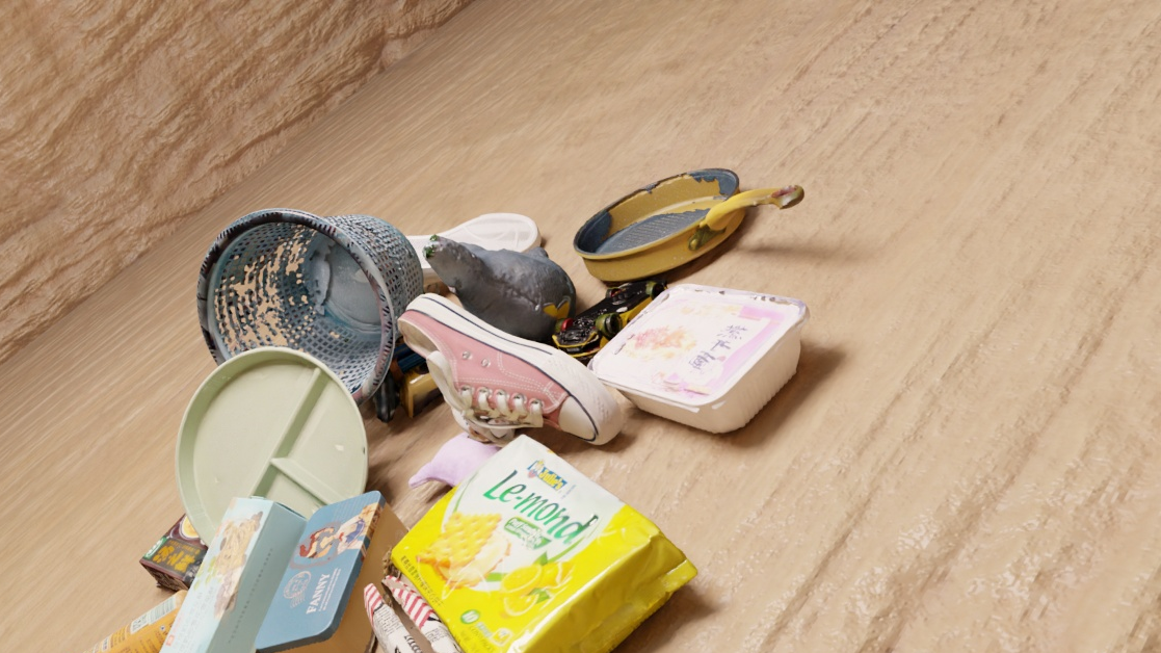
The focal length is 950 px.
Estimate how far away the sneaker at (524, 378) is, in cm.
87.5
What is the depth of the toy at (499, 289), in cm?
102.2
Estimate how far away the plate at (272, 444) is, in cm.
97.7
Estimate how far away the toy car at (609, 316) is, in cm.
98.2
